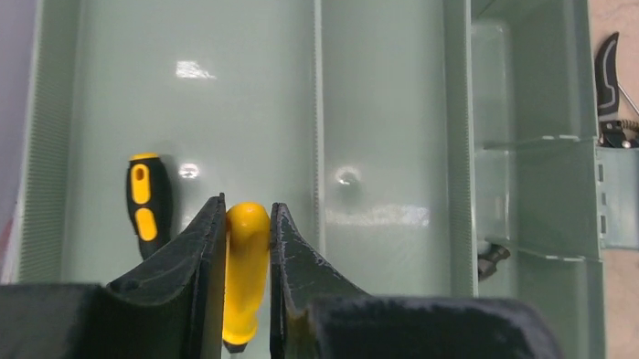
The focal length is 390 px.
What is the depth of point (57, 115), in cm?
23.8
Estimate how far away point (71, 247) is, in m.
0.239
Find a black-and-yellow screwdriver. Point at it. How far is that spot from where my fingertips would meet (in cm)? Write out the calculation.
Where the fingertips would meet: at (250, 208), depth ≈ 14.8 cm
Black-and-yellow screwdriver: at (148, 187), depth ≈ 22.3 cm
Ahead = object depth - fingertip depth = 22.3 - 14.8 = 7.5 cm
Right of the fingertips ≈ -6.2 cm
Down from the fingertips ≈ 0.1 cm
Total distance = √(ahead² + right² + down²) = √(7.5² + (-6.2)² + 0.1²) = 9.7 cm
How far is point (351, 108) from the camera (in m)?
0.316
